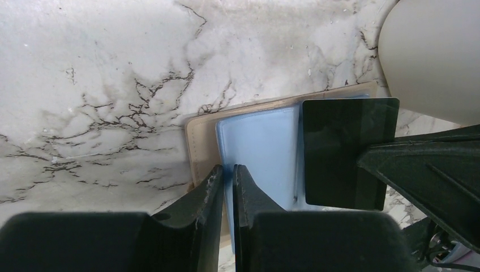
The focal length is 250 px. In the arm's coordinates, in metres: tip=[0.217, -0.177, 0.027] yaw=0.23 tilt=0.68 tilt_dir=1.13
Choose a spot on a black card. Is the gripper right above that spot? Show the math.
Black card: at (347, 124)
Where the gripper would land: (220, 160)
Offset right in the picture ≈ 0.073 m
Offset up in the picture ≈ 0.024 m
Picture right, in the arm's axes = (cos(yaw), sin(yaw)) = (cos(0.23), sin(0.23)) = (0.974, 0.228)
Picture up, in the arm's axes = (-sin(yaw), cos(yaw)) = (-0.228, 0.974)
Move = offset right × picture right + offset up × picture up = 0.073 × (0.974, 0.228) + 0.024 × (-0.228, 0.974) = (0.066, 0.040) m
Goal = tip + move = (0.217, -0.177) + (0.066, 0.040) = (0.283, -0.137) m
Length of the move = √(0.066² + 0.040²) = 0.077 m
Lined up (within 0.02 m)? 0.077 ≥ 0.02, so no
